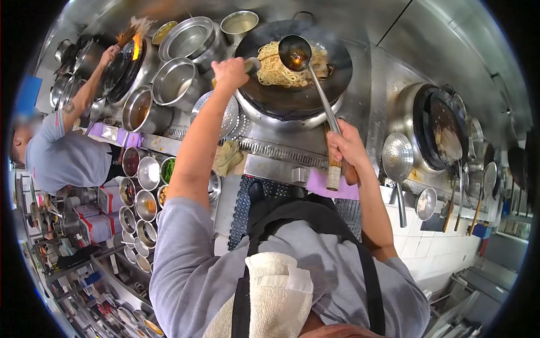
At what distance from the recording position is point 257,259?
0.185 meters

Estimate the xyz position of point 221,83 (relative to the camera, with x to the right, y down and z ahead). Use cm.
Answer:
(-13.0, -21.1, 37.7)

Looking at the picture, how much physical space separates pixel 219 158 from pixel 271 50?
0.483 m

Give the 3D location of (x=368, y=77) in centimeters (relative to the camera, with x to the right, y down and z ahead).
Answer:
(48.4, -46.7, 70.1)

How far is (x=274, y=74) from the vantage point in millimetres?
594

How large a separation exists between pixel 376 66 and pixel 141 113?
1204 millimetres

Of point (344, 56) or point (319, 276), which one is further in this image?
point (344, 56)

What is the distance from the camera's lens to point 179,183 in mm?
292

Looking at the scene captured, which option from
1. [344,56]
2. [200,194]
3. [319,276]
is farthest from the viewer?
[344,56]

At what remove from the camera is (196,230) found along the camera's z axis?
24.5 cm

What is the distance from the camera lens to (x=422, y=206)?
606 millimetres

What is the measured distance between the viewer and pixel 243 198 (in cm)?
137.9

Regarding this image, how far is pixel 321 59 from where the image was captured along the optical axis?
0.577 metres

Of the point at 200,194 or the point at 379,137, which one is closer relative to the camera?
the point at 200,194

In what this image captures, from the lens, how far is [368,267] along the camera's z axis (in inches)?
8.76

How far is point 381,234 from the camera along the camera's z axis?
0.354m

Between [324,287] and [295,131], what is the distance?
64.2 cm

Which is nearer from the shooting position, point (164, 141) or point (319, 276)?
point (319, 276)

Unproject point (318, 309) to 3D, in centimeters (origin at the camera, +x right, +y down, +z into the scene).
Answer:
(5.4, 17.1, 15.3)

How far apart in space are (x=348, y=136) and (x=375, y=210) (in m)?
0.195

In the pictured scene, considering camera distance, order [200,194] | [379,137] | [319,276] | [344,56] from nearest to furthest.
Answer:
[319,276], [200,194], [344,56], [379,137]

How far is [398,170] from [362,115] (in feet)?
1.079

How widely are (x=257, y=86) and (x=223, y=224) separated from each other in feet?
3.952
